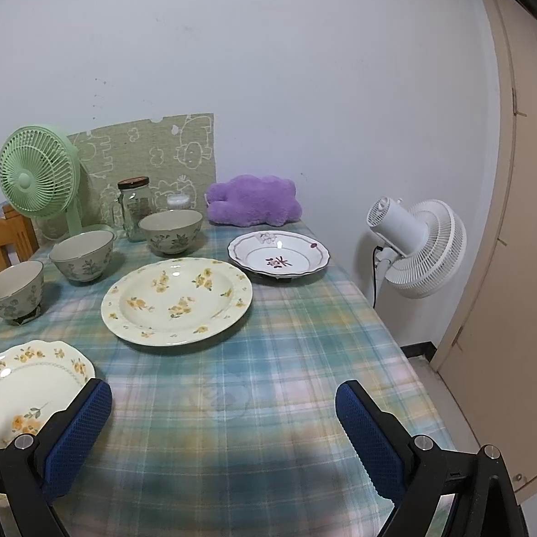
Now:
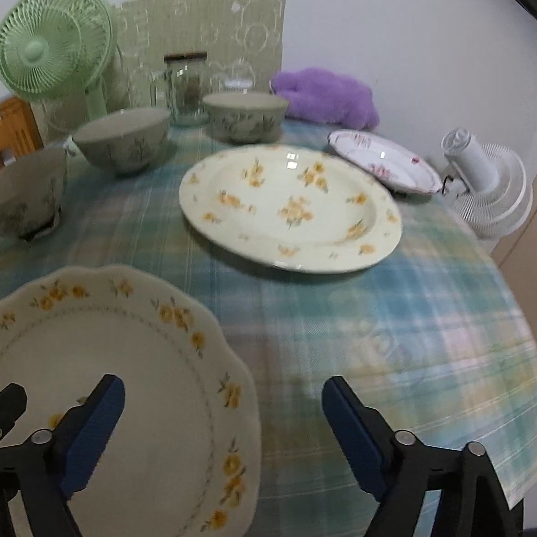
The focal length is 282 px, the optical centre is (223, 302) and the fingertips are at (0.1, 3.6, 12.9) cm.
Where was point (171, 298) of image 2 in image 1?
[79, 358]
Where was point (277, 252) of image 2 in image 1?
[140, 335]
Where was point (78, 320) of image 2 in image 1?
[38, 369]
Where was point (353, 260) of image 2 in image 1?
[188, 337]
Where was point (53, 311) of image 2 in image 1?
[26, 363]
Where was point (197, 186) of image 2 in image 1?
[115, 294]
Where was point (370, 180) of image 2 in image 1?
[241, 275]
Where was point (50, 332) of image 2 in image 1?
[23, 375]
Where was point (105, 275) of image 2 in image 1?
[52, 346]
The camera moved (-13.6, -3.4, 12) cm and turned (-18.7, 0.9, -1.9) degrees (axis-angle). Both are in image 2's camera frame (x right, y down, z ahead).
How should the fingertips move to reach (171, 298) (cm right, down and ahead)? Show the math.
In image 1: (79, 358)
Lens distortion: too large to triangulate
Depth by eye ≈ 16.6 cm
Right of the camera = (x - centre x) * depth / focal length = (171 - 223) * 16.6 / 282 = -3.1 cm
Down from the camera = (y - centre y) * depth / focal length = (298 - 302) * 16.6 / 282 = -0.2 cm
Offset = (right, down, depth) - fingertips = (-3.1, -0.2, 16.6) - (0.1, 3.6, 12.9) = (-3.2, -3.8, 3.7) cm
Between the fingers? no
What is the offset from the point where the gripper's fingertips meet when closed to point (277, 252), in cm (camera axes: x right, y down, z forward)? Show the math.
In image 1: (140, 335)
Lens distortion: small
With the camera's turn undone = (140, 335) rotated by (18.7, -0.9, 1.9) degrees = (134, 239)
Disparity in x = 134 - 277 = -143 px
Pixels from centre = 134 - 223 = -89 px
Depth = (focal length * move right - pixels from centre * move ahead) / disparity = (282 * (-13.6) - (-89) * 12) / (-143) = (-3835.2 - (-1068)) / (-143) = -2767.2 / (-143) = 19.4 cm
Right of the camera ≈ 3.9 cm
Down from the camera ≈ -3.5 cm
Offset = (right, down, depth) - fingertips = (3.9, -3.5, 19.4) - (0.1, 3.6, 12.9) = (3.8, -7.1, 6.5) cm
Between the fingers? no
